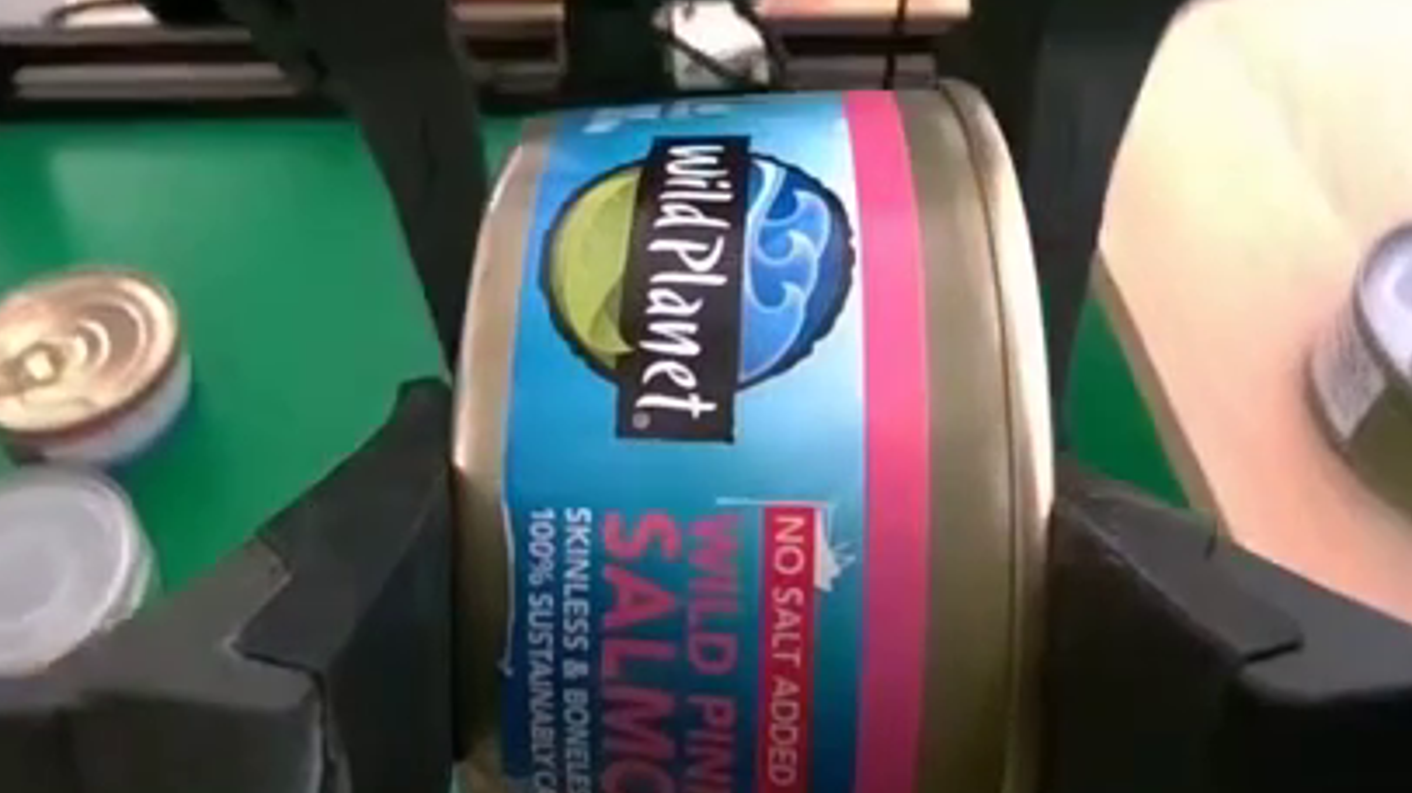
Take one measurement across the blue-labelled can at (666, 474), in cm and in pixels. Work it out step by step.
True size: about 4.5 cm
Edges: (460, 474), (1048, 474)
Apparent size = 1048 - 460 = 588 px
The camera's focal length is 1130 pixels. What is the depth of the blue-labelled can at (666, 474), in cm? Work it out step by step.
Depth = focal length * true size / apparent size = 1130 * 4.5 / 588 = 8.6 cm
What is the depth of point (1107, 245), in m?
0.328
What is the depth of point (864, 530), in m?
0.084
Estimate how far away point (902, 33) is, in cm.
63.6
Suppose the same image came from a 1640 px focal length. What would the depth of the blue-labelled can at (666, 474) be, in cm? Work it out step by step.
Depth = focal length * true size / apparent size = 1640 * 4.5 / 588 = 12.6 cm
